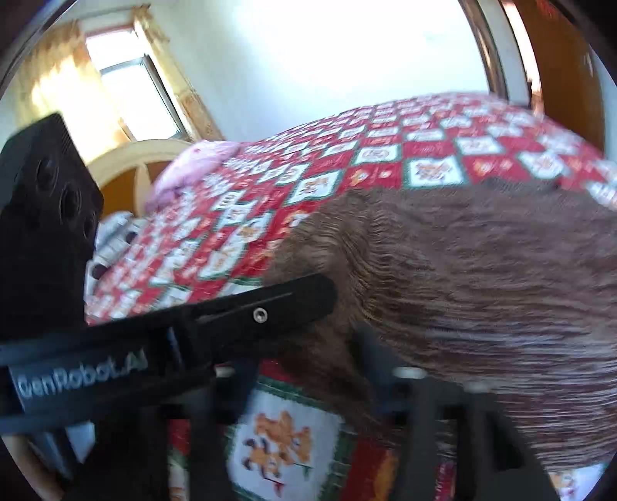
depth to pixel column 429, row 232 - 188 mm
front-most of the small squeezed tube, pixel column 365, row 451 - no small squeezed tube visible
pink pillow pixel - column 193, row 166
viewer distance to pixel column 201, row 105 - 1526 mm
